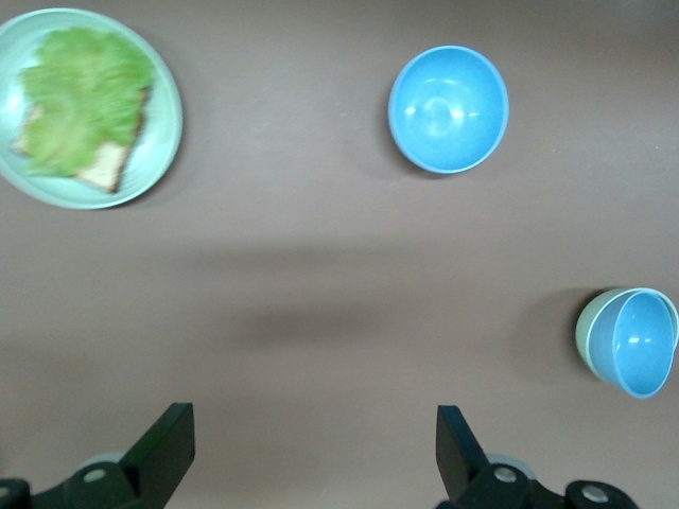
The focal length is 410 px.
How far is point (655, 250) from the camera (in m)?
0.576
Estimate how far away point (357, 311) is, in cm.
52.9
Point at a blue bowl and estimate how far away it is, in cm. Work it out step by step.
Pixel: (449, 101)
Endpoints: (448, 46), (448, 173)
Size in pixels = 173 − 46 = 127 px
True size ≈ 14.0 cm
Distance from the camera = focal length × true size ÷ size in pixels = 410 × 14.0 ÷ 127 = 45.2 cm
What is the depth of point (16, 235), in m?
0.464
